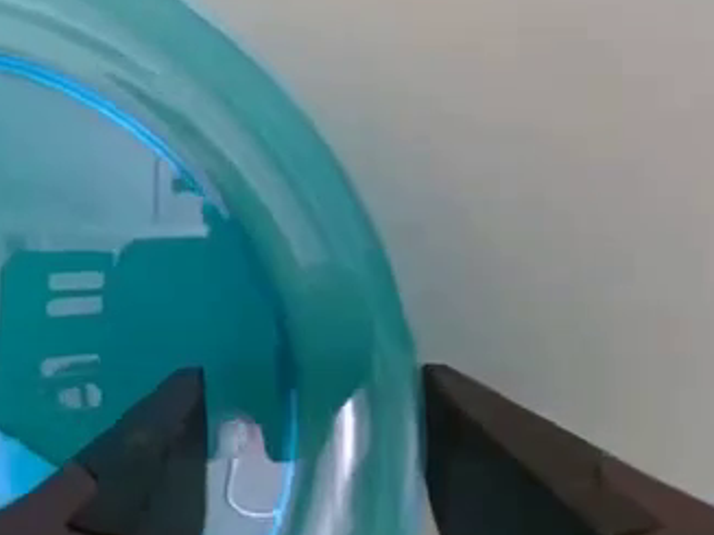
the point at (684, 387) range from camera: 132 mm
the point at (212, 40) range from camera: 115 mm
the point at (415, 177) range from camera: 123 mm
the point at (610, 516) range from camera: 67 mm
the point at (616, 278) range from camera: 129 mm
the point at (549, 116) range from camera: 125 mm
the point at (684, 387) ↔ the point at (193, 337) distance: 84 mm
